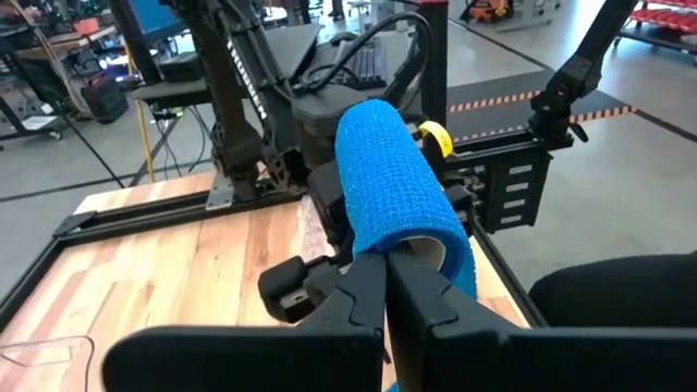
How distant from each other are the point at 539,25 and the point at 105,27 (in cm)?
488.5

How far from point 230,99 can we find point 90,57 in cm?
425.9

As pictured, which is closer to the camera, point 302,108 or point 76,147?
point 302,108

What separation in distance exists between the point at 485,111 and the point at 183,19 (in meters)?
2.531

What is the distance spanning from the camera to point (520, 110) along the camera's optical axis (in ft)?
8.298

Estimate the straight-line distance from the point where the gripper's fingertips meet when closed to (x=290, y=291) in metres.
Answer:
0.182

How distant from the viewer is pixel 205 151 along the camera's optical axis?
271.6 cm

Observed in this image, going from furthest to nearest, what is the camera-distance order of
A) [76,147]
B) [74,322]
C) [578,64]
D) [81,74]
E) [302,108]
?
[81,74]
[76,147]
[578,64]
[74,322]
[302,108]

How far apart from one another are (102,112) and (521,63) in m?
4.136

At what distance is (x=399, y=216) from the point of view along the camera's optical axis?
103mm

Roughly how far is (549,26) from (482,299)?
4.705 meters

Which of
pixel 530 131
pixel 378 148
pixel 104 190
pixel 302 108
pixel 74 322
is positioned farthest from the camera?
pixel 104 190

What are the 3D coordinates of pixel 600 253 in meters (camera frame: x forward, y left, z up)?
(1.490, -1.064, -0.229)

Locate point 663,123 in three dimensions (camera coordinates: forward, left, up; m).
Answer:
(2.190, -1.963, 0.476)

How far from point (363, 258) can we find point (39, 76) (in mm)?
4506

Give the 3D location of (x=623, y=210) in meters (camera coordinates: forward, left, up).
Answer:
(1.664, -1.299, -0.054)

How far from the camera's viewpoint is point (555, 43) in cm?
358.3

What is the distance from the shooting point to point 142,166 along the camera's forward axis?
272.5cm

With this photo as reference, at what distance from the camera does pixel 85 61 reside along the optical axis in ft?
11.885

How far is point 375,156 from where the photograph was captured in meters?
0.131

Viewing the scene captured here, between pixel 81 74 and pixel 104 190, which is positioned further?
pixel 81 74

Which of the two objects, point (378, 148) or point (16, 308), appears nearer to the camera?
point (378, 148)

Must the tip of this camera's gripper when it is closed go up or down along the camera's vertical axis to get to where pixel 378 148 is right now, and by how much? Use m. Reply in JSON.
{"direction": "up", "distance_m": 0.038}

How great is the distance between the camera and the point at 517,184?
0.722 meters

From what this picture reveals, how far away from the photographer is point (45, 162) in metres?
3.086

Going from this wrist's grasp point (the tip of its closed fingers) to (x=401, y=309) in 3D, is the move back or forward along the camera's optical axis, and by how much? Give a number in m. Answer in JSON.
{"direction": "back", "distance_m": 0.030}

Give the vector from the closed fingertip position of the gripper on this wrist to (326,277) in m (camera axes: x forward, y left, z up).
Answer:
(0.155, 0.029, -0.039)
